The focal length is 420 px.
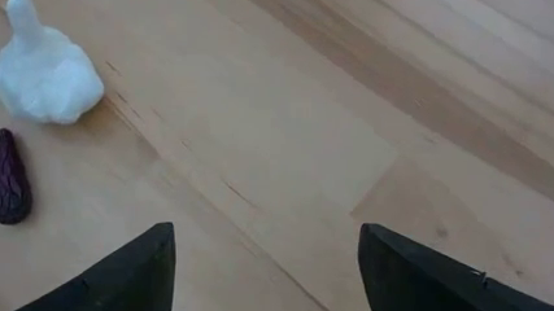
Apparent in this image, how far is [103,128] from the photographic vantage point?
252 millimetres

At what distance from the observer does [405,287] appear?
0.09 metres

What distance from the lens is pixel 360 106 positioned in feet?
0.83

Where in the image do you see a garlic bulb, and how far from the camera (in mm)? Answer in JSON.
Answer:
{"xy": [47, 71], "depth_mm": 218}

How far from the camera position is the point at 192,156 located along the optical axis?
0.810 feet

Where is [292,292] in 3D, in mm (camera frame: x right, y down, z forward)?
(8, 73, 227)

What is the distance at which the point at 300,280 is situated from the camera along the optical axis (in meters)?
0.23

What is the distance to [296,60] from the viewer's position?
10.31 inches

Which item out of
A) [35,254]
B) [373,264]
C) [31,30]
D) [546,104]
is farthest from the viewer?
[546,104]

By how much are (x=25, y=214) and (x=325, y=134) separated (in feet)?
0.59

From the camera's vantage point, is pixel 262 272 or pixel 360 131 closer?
pixel 262 272

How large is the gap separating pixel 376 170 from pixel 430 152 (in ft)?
0.10

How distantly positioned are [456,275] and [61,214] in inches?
8.91

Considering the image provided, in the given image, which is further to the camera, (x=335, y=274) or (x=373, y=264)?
(x=335, y=274)

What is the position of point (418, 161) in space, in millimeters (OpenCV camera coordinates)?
(78, 3, 245)

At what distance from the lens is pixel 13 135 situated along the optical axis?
251 mm

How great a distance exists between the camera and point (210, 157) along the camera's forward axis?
24.7 centimetres

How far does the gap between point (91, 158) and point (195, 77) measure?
0.08m
